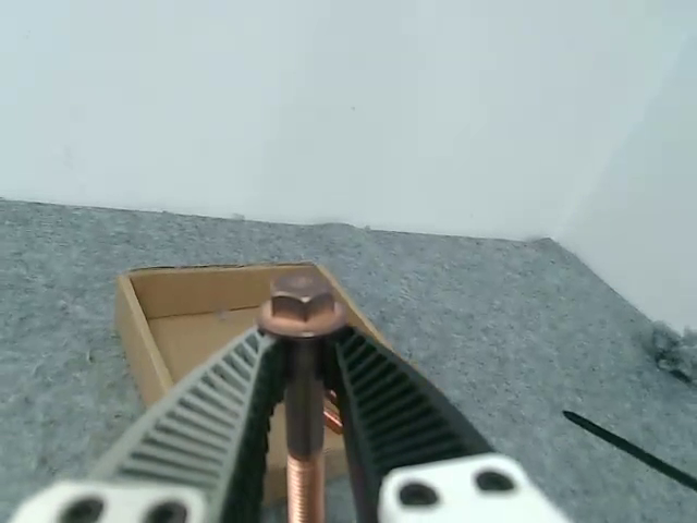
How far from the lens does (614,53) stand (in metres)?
0.592

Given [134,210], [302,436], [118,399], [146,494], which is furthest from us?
[134,210]

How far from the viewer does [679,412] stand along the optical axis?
492mm

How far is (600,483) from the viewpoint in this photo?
38.2 centimetres

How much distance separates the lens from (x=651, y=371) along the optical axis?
1.770 feet

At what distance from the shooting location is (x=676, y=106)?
0.645 metres

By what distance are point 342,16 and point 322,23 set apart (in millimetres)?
19

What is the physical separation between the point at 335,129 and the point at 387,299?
182 mm

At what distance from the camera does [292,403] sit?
124 mm

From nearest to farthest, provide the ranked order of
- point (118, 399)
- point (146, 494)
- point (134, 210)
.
point (146, 494) → point (118, 399) → point (134, 210)

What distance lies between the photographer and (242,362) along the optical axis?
10.6 centimetres

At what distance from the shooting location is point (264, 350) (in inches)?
4.32

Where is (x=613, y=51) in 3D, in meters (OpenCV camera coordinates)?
(0.318, -0.257, 0.589)

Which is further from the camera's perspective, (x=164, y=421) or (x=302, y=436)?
(x=302, y=436)

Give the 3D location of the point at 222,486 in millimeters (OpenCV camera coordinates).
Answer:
(-19, 34, 77)

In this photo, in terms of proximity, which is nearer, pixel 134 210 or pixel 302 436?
pixel 302 436

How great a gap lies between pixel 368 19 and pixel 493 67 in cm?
16.3

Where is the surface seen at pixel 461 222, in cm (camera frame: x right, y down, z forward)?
(15.4, -6.0, 66.1)

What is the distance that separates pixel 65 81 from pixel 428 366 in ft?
1.239

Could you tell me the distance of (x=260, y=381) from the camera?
0.102 metres

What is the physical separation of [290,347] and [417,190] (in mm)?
503

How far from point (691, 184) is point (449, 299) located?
378 millimetres

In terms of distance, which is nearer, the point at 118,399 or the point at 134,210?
the point at 118,399
